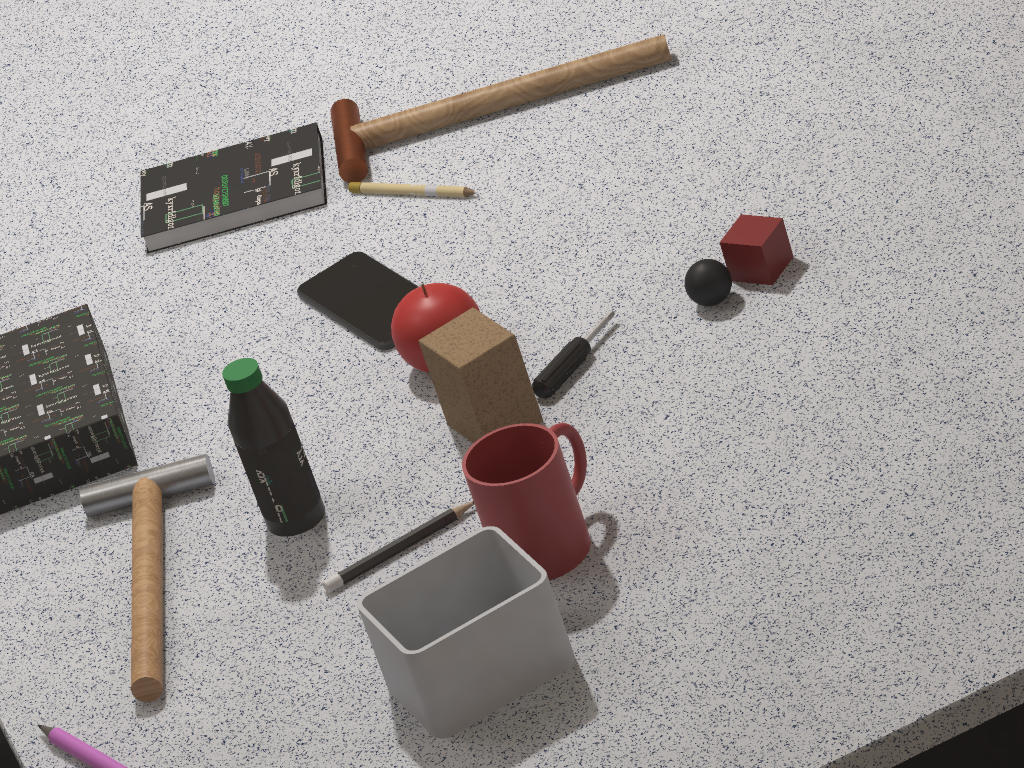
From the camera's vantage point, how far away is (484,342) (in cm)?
350.7

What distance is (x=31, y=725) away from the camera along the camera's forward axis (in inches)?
134.14

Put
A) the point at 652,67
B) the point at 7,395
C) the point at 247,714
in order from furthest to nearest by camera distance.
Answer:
the point at 652,67
the point at 7,395
the point at 247,714

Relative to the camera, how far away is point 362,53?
13.545 ft

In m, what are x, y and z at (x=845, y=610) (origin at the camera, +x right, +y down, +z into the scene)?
(0.251, 0.170, 3.248)

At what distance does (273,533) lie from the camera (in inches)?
138.86

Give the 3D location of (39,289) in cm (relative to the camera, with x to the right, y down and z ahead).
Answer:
(-43.1, -8.6, 393.9)

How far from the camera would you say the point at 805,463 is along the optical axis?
11.189 feet

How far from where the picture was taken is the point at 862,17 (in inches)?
154.86

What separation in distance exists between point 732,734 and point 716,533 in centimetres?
24.5

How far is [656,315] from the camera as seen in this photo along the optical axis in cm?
363.4

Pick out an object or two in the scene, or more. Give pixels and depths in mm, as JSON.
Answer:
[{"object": "ball", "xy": [708, 282], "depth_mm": 3597}, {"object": "bin", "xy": [466, 631], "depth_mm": 3219}]

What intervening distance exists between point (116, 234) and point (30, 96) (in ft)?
1.030

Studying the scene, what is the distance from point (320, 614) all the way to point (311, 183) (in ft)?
2.033

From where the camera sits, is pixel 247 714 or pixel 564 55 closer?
pixel 247 714

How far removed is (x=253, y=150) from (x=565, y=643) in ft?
2.891

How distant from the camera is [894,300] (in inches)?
140.08

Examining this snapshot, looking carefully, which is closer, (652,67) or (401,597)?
(401,597)
